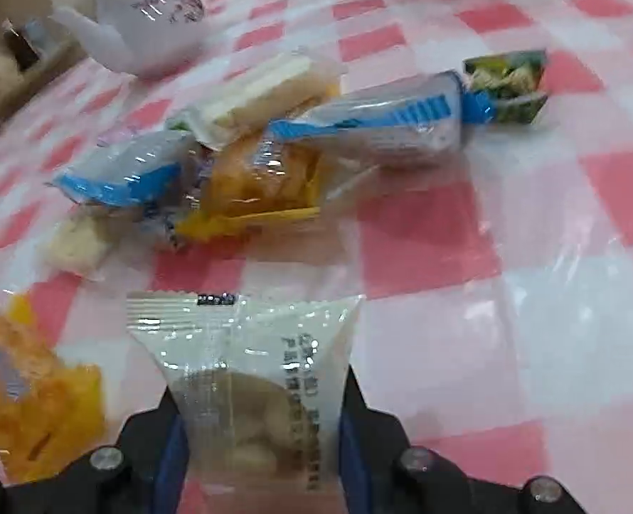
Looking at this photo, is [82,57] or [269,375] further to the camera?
[82,57]

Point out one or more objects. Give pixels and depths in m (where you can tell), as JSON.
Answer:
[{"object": "white teapot", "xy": [151, 14], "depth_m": 0.388}, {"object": "yellow snack packet", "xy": [22, 392], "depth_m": 0.140}, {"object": "clear-wrapped pastry packet", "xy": [249, 362]}]

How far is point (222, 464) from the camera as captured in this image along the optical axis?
0.100 meters

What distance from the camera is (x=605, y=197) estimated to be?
161 mm

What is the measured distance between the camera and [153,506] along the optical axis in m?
0.067

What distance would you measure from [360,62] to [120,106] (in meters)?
0.278

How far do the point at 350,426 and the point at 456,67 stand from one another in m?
0.259

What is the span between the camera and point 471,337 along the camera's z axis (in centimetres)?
14.5

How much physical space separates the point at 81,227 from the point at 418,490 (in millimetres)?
246

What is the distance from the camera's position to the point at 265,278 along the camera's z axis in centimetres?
19.5

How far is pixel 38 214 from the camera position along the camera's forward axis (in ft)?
1.075

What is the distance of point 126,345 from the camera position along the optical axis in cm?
19.2

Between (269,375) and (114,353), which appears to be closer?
(269,375)

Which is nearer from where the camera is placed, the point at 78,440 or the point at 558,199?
the point at 78,440

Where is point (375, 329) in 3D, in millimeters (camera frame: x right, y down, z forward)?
(22, 27, 161)

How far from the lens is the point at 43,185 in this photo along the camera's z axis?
0.367 metres

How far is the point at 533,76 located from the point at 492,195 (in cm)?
8.4

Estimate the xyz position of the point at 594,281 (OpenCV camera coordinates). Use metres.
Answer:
(0.105, 0.008, 0.140)
